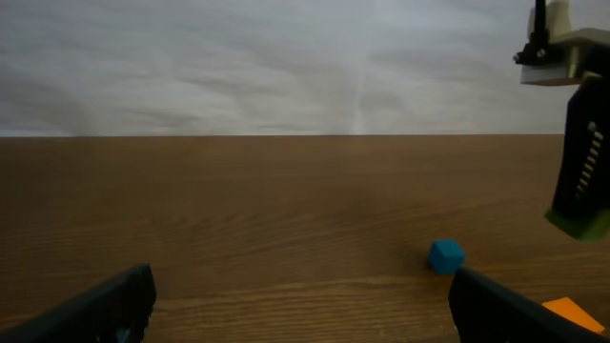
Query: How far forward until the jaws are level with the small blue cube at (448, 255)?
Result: ~19.5 cm
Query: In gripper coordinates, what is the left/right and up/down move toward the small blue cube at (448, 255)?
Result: Right 14.9 cm, down 15.4 cm
